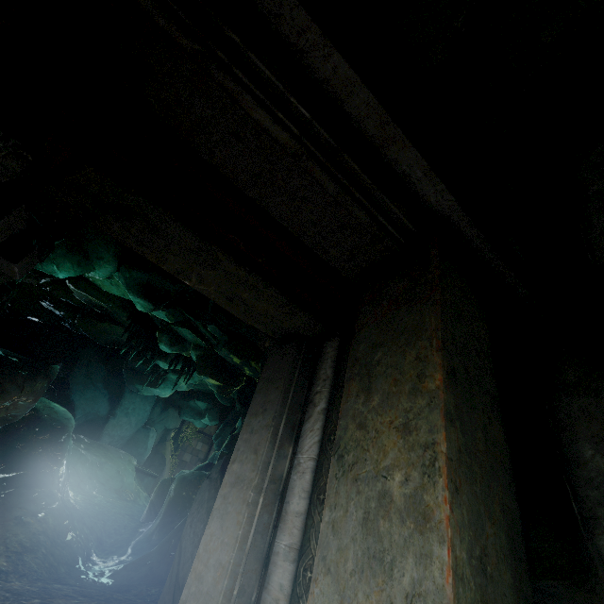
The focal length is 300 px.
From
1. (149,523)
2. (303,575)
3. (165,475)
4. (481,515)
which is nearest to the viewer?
(481,515)

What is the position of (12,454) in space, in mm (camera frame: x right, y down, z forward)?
(-9526, 5019, 9945)

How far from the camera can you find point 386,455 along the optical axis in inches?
51.4

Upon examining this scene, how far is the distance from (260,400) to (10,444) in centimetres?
1259

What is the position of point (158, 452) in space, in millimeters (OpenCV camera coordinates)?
(-13530, 14151, 28391)

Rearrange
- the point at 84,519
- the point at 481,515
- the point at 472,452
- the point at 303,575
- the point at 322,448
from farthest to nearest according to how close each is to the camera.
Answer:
the point at 84,519 → the point at 322,448 → the point at 303,575 → the point at 472,452 → the point at 481,515

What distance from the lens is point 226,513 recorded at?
6.90 ft

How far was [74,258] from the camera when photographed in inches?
393

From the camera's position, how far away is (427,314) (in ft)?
5.21

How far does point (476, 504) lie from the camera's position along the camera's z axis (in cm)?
114

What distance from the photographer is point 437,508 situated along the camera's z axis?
3.43 ft

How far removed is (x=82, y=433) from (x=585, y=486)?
27.6 metres

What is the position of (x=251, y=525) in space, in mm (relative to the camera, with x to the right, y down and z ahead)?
(-326, 1441, 1950)

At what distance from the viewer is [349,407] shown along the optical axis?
1.64 metres

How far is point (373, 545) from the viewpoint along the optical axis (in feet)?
3.74

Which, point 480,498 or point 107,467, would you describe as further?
point 107,467

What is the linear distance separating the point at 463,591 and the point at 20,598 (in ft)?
26.0

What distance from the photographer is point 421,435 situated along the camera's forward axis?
4.06 feet

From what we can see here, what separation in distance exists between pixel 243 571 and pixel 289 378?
124 centimetres

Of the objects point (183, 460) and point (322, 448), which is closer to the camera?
point (322, 448)

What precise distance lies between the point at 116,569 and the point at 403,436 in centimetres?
1101

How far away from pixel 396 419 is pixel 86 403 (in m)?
26.4
